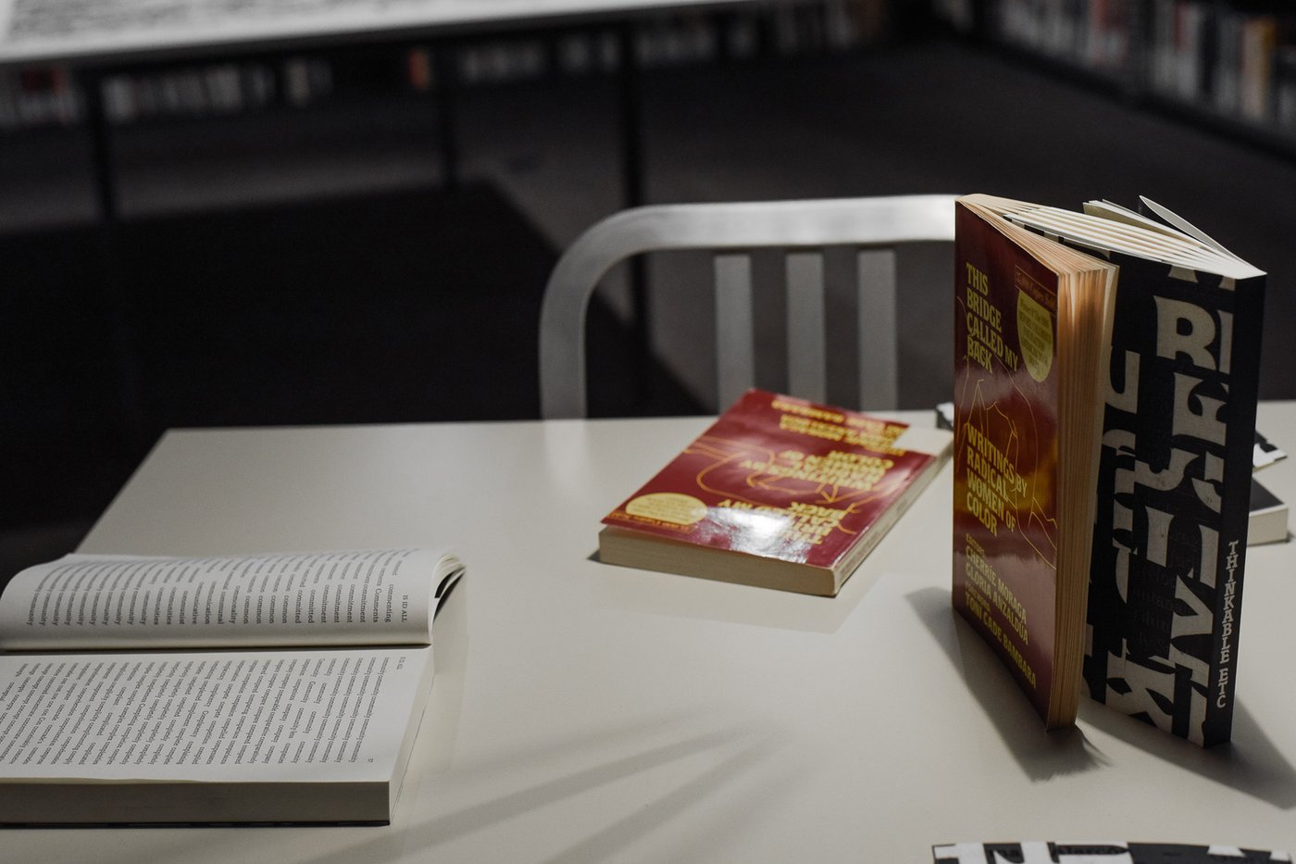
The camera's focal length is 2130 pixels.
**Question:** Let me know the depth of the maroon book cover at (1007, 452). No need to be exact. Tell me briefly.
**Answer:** Roughly 982 mm.

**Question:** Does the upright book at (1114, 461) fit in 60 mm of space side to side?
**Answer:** No.

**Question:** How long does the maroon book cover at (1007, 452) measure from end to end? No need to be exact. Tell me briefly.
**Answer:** Around 228 mm long.

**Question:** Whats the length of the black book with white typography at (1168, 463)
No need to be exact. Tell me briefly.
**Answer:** Roughly 230 mm.

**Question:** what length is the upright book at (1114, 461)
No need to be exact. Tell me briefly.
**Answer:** Roughly 227 mm.

